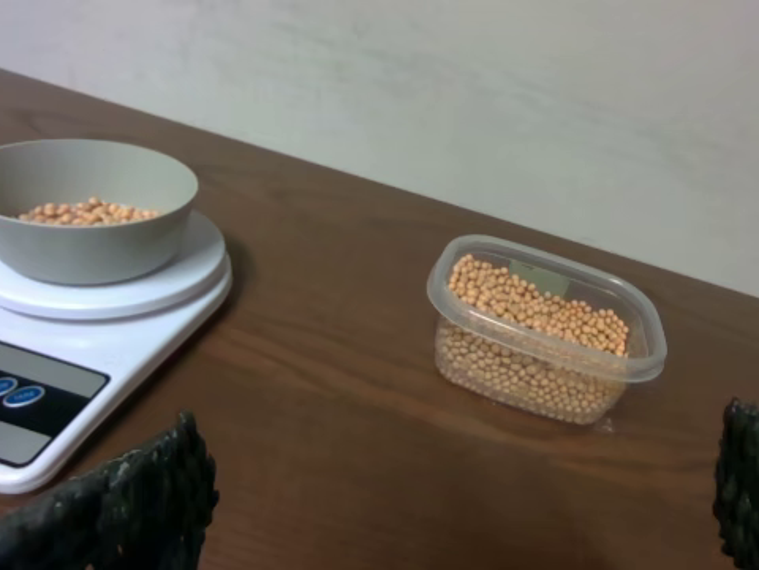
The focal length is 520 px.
Looking down the gripper's axis, the fingertips are behind the white digital scale at <59, 345> by 16 cm.
The bowl at <24, 174> sits 32 cm from the camera.
The TCP must translate sideways to align with the white digital scale at <59, 345>, by 21 cm left.
To center the bowl at <24, 174> on the tool axis, the gripper moves 27 cm left and 0 cm up.
